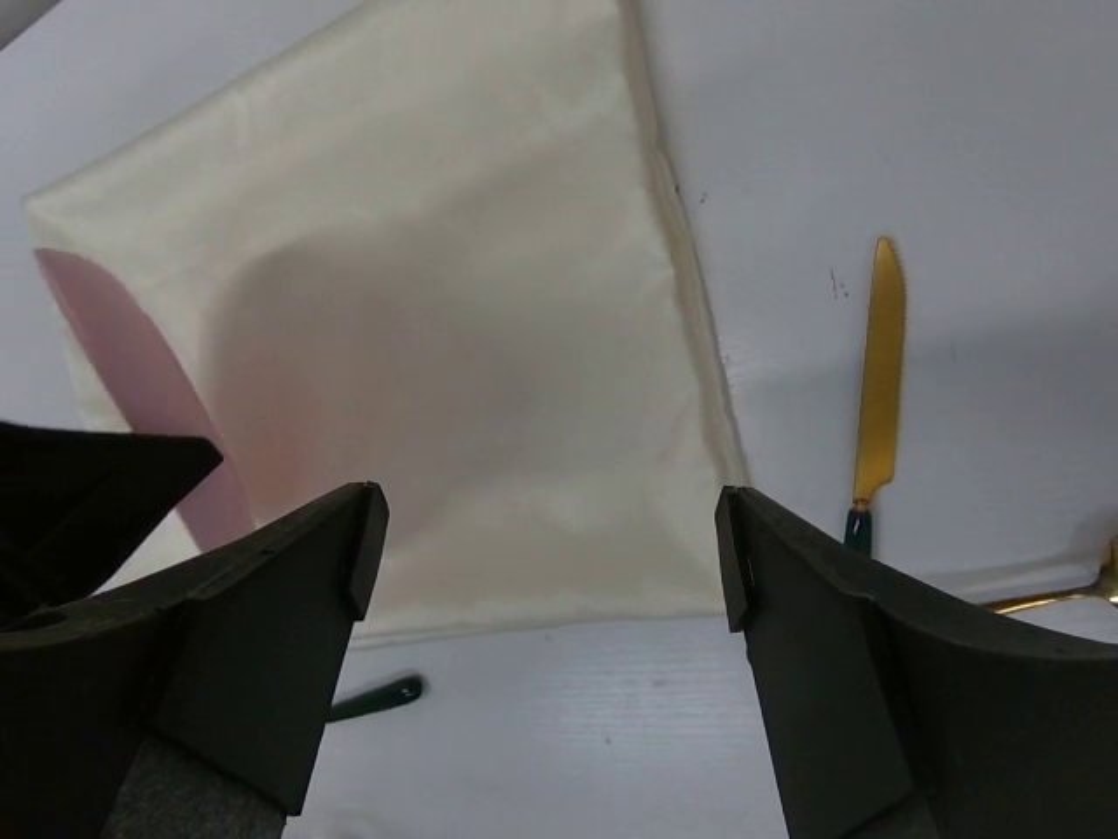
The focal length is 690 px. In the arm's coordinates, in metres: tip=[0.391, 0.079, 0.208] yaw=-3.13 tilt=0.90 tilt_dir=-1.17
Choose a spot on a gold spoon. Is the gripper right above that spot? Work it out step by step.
Gold spoon: at (1050, 598)
Spot straight below the gripper: (738, 433)
Error right in the image ≈ 0.127 m
Error up in the image ≈ -0.062 m
Image right, in the arm's axes = (cos(yaw), sin(yaw)) = (cos(-3.13), sin(-3.13)) = (-1.000, -0.012)
Image up, in the arm's axes = (-sin(yaw), cos(yaw)) = (0.012, -1.000)
Move = error right × image right + error up × image up = 0.127 × (-1.000, -0.012) + (-0.062) × (0.012, -1.000) = (-0.128, 0.060) m
Goal = tip + move = (0.391, 0.079) + (-0.128, 0.060) = (0.263, 0.139) m
Length of the move = √((-0.128)² + 0.060²) = 0.141 m
Lined up (within 0.02 m)? 0.141 ≥ 0.02, so no
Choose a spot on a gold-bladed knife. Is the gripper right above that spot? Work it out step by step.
Gold-bladed knife: at (879, 423)
Spot straight below the gripper: (738, 433)
Error right in the image ≈ 0.060 m
Error up in the image ≈ 0.006 m
Image right, in the arm's axes = (cos(yaw), sin(yaw)) = (cos(-3.13), sin(-3.13)) = (-1.000, -0.012)
Image up, in the arm's axes = (-sin(yaw), cos(yaw)) = (0.012, -1.000)
Move = error right × image right + error up × image up = 0.060 × (-1.000, -0.012) + 0.006 × (0.012, -1.000) = (-0.060, -0.007) m
Goal = tip + move = (0.391, 0.079) + (-0.060, -0.007) = (0.331, 0.072) m
Length of the move = √((-0.060)² + (-0.007)²) = 0.060 m
Lined up (within 0.02 m)? 0.060 ≥ 0.02, so no
